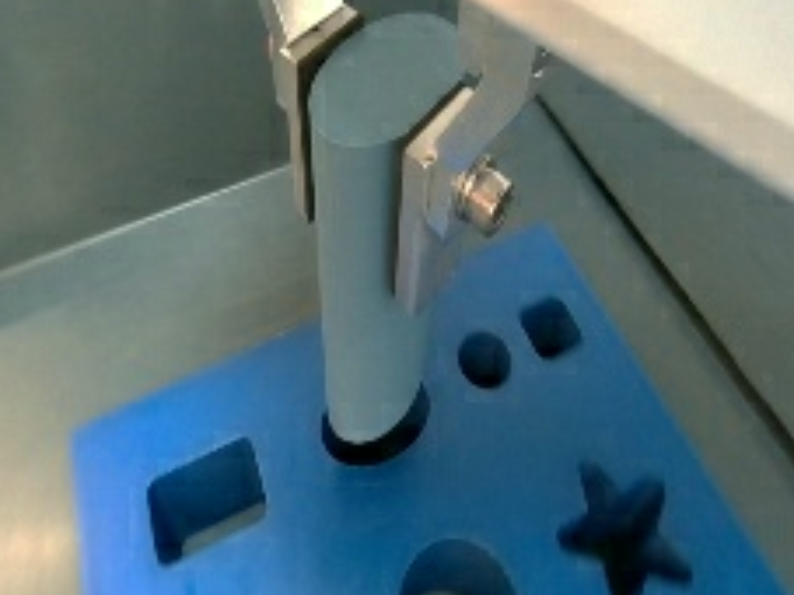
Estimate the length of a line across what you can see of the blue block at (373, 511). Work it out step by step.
Real size ≈ 24.3 cm
Edges: (78, 511), (725, 511)
Apparent size = 725 − 78 = 647 px
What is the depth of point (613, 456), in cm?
21.0
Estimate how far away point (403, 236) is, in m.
0.126
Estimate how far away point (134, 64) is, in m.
0.304
